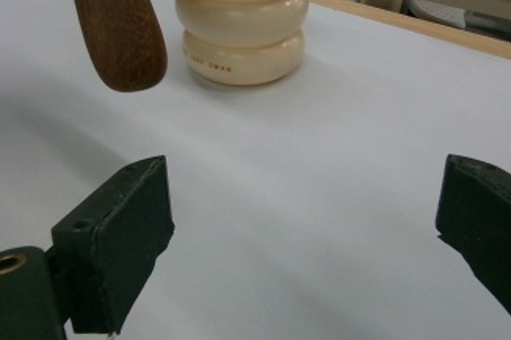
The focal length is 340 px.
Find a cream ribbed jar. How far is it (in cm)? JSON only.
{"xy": [245, 30], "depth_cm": 23.6}
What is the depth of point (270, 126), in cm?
23.9
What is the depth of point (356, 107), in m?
0.258
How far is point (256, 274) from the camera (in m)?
0.159
